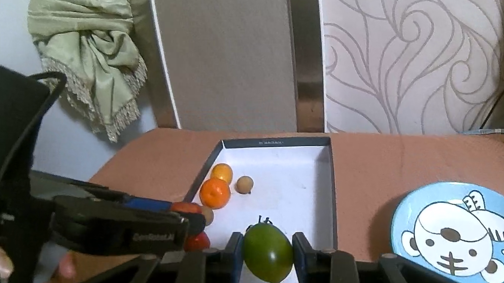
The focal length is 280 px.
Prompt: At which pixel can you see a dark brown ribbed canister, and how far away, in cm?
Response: not in view

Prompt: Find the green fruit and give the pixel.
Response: [267, 256]

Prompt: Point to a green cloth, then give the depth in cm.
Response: [87, 24], 41.1 centimetres

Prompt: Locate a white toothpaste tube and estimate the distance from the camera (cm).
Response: no white toothpaste tube in view

